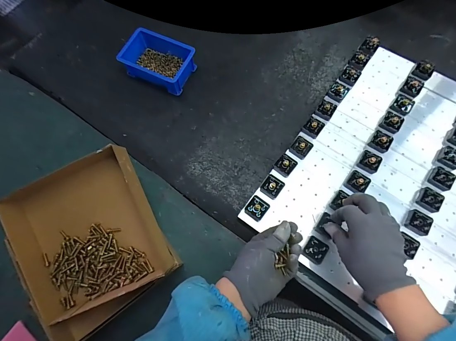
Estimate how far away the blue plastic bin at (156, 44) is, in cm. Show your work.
Edges: (125, 44), (191, 73)
Real span ~ 16.4 cm
Span in the image = sqrt((191 - 125)**2 + (73 - 44)**2) = 72 px
Focal length ~ 250 px
Depth = focal length * real span / span in the image = 250 * 16.4 / 72 = 56.9 cm
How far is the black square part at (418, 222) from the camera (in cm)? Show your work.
Edges: (407, 216), (430, 229)
Real span ~ 4.7 cm
Span in the image = sqrt((430 - 407)**2 + (229 - 216)**2) = 26 px
Depth = focal length * real span / span in the image = 250 * 4.7 / 26 = 45.2 cm
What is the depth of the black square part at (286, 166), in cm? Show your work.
Edges: (291, 157), (279, 173)
Real span ~ 3.7 cm
Span in the image = sqrt((291 - 279)**2 + (173 - 157)**2) = 20 px
Depth = focal length * real span / span in the image = 250 * 3.7 / 20 = 46.2 cm
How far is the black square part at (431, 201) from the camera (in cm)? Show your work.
Edges: (418, 192), (441, 206)
Real span ~ 4.8 cm
Span in the image = sqrt((441 - 418)**2 + (206 - 192)**2) = 27 px
Depth = focal length * real span / span in the image = 250 * 4.8 / 27 = 44.4 cm
